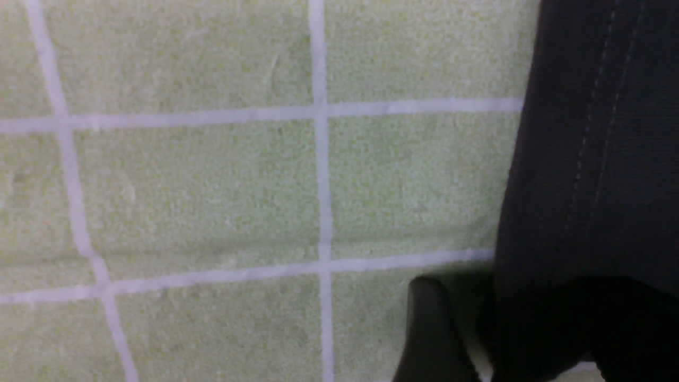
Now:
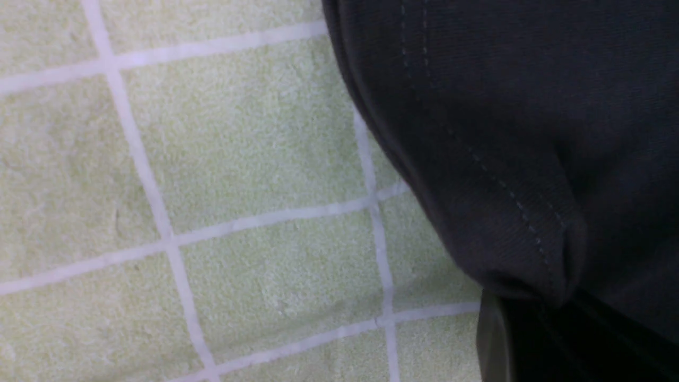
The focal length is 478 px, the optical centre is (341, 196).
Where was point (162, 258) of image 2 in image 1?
[308, 127]
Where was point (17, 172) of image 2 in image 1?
out of view
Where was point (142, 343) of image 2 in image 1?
[266, 216]
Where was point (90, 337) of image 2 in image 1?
[217, 197]
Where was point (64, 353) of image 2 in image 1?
[187, 208]
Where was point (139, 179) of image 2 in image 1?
[309, 24]
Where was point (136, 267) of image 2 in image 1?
[279, 130]
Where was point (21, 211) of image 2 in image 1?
[179, 34]
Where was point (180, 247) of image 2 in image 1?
[329, 118]
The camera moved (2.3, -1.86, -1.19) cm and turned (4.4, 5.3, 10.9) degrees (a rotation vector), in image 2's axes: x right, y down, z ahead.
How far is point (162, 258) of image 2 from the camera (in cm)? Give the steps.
Same point in image 1: (308, 127)
Lens distortion: small
With the camera's turn undone = (308, 127) rotated by (-4.4, -5.3, -10.9) degrees = (255, 175)
Shift in x = 255 - 162 = 93 px
Pixels from centre = 255 - 341 = -86 px
Depth = (focal length * move right - pixels from centre * move ahead) / shift = (478 * 2.3 - (-86) * (-1.19)) / 93 = (1099.4 - 102.34) / 93 = 997.06 / 93 = 10.7 cm
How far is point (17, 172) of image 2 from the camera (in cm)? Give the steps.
Same point in image 1: out of view, so can't triangulate
Estimated depth ≈ 9.3 cm
